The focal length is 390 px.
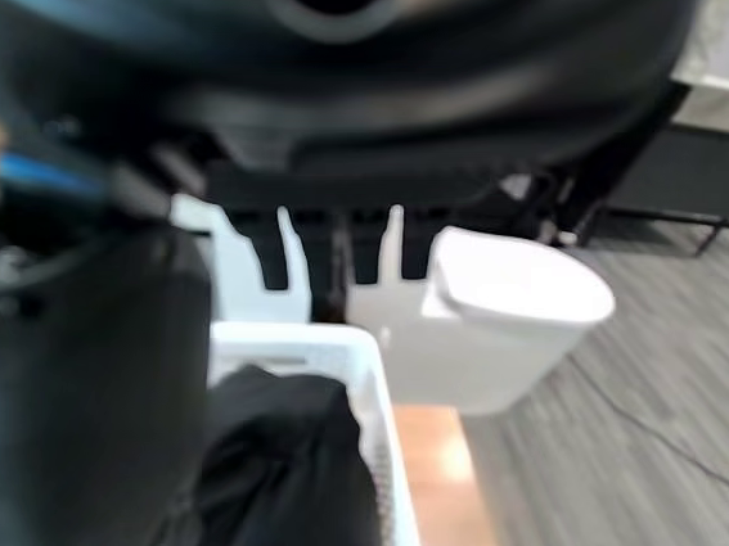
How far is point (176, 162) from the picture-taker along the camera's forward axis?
67 mm

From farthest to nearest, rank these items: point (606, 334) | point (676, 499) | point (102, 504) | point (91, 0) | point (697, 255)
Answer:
point (697, 255) → point (606, 334) → point (676, 499) → point (102, 504) → point (91, 0)

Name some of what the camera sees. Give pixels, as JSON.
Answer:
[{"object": "garment", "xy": [275, 509]}]

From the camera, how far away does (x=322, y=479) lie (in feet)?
1.009

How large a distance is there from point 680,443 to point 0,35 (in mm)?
1355

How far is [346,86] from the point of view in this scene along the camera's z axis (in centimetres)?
5.4

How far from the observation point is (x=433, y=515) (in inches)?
15.80

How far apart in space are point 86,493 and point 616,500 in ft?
3.657

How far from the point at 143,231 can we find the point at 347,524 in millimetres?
310

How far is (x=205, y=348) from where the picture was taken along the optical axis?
75mm

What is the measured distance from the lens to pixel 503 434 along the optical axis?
3.209ft

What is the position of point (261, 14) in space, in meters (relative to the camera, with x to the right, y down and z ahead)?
(-0.012, -0.030, 0.047)

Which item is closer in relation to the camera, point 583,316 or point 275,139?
point 275,139

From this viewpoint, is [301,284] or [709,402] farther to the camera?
[709,402]

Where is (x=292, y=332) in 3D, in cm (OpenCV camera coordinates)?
(-8.0, 6.6, 43.0)

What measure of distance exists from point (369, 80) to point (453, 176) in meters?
0.035

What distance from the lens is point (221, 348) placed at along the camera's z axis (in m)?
0.426

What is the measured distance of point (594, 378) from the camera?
1136 millimetres
